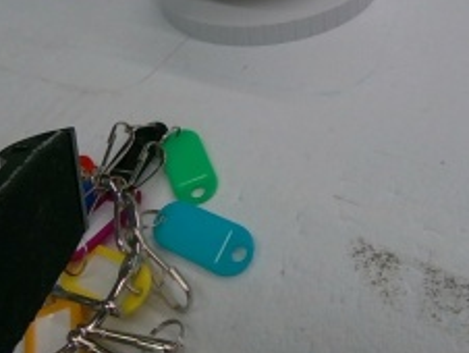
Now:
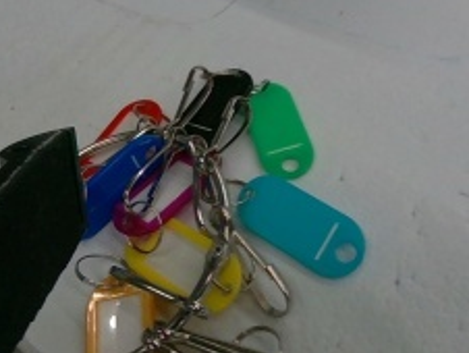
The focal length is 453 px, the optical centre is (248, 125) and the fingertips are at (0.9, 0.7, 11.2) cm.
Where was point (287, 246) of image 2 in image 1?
[193, 255]
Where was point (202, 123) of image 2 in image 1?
[125, 168]
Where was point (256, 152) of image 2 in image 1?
[170, 186]
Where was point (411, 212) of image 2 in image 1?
[295, 217]
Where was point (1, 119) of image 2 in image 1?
out of view
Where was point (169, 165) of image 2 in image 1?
[96, 204]
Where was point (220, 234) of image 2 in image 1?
[133, 249]
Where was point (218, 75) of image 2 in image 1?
[139, 128]
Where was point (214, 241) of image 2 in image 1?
[127, 255]
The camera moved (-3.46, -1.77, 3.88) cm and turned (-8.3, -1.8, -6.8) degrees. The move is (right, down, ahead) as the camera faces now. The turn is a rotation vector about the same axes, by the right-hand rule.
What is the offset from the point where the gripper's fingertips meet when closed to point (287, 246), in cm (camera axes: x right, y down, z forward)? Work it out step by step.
Match in image 1: (193, 255)
Lens distortion: small
Corrected for the turn = (193, 255) rotated by (8.3, 1.8, 6.8) degrees = (198, 180)
Disparity in x = 198 - 287 = -89 px
Pixels from centre = 198 - 248 = -50 px
Depth = (focal length × move right - pixels from centre × move ahead) / disparity = (453 × (-3.46) - (-50) × 3.88) / (-89) = (-1567.38 - (-194)) / (-89) = -1373.38 / (-89) = 15.4 cm
Right of the camera = (x - centre x) × depth / focal length = (287 - 248) × 15.4 / 453 = 1.3 cm
Down from the camera = (y - centre y) × depth / focal length = (246 - 125) × 15.4 / 453 = 4.1 cm
Offset = (right, down, depth) - fingertips = (1.3, 4.1, 15.4) - (0.9, 0.7, 11.2) = (0.4, 3.4, 4.2) cm
If I closed now, would that point be between the fingertips? no
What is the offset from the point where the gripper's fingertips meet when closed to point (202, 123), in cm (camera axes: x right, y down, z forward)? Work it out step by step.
Match in image 1: (125, 168)
Lens distortion: small
Corrected for the turn = (125, 168) rotated by (8.3, 1.8, 6.8) degrees = (140, 88)
Disparity in x = 140 - 202 = -62 px
Pixels from centre = 140 - 248 = -108 px
Depth = (focal length × move right - pixels from centre × move ahead) / disparity = (453 × (-3.46) - (-108) × 3.88) / (-62) = (-1567.38 - (-419.04)) / (-62) = -1148.34 / (-62) = 18.5 cm
Right of the camera = (x - centre x) × depth / focal length = (202 - 248) × 18.5 / 453 = -1.9 cm
Down from the camera = (y - centre y) × depth / focal length = (123 - 125) × 18.5 / 453 = -0.1 cm
Offset = (right, down, depth) - fingertips = (-1.9, -0.1, 18.5) - (0.9, 0.7, 11.2) = (-2.8, -0.8, 7.3) cm
If I closed now, would that point be between the fingertips? no
